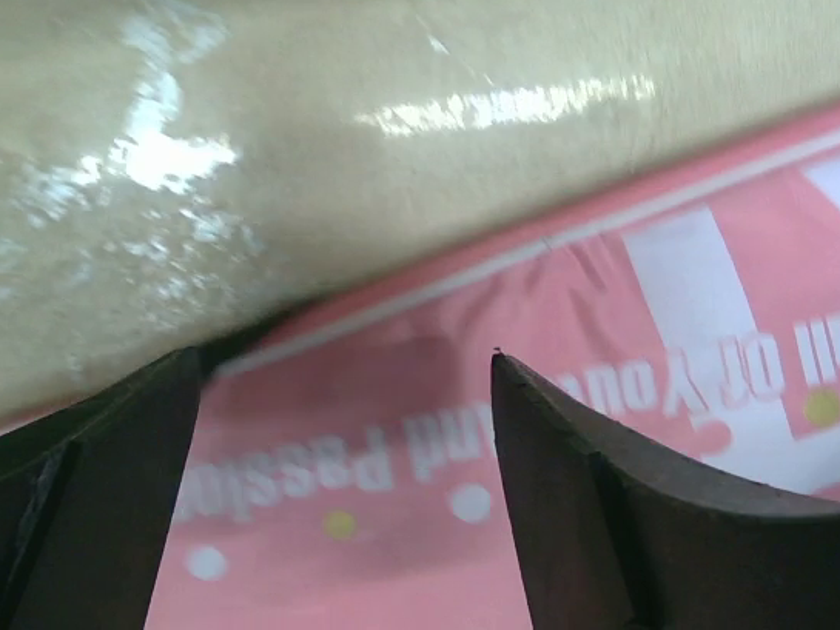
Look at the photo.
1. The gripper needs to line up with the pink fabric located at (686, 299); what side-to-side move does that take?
Right: 0.104 m.
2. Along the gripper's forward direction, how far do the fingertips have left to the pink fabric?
0.034 m.
